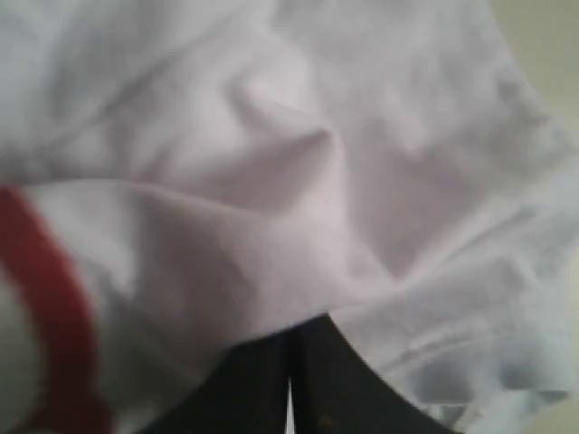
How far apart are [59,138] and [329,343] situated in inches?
2.70

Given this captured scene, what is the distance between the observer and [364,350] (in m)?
0.121

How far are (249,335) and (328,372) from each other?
0.021 meters

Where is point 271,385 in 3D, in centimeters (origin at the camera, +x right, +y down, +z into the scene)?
(-0.3, 3.1, 7.4)

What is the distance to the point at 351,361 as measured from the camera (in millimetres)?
82

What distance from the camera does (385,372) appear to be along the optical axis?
0.405 feet

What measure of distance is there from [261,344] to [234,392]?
0.017 meters

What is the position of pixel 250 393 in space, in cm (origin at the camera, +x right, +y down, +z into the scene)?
(-0.6, 3.1, 7.1)

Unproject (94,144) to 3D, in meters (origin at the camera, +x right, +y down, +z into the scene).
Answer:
(-0.041, -0.012, 0.094)

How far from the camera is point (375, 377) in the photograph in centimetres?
7.7

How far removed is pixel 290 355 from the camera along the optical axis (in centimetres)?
10.1

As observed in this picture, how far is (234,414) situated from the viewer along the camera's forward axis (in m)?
0.064

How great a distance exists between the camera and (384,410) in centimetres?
6.6

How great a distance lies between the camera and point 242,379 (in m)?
0.075

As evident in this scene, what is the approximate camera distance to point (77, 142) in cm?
9.3
